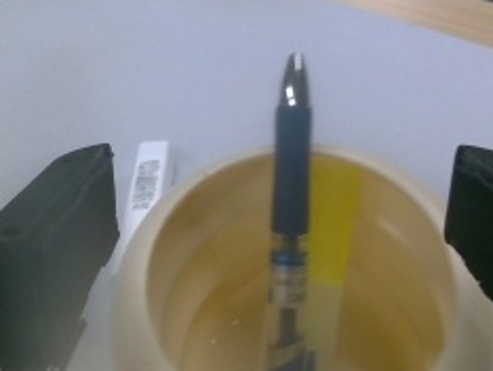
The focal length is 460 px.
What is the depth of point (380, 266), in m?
0.165
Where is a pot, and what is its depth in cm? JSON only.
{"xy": [435, 205], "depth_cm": 12.5}
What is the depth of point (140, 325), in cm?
11.1
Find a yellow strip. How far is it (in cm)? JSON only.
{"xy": [340, 205], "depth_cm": 14.8}
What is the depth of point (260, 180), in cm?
15.6
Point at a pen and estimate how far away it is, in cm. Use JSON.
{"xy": [293, 165], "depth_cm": 13.5}
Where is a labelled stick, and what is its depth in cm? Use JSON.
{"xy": [148, 173], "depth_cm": 25.2}
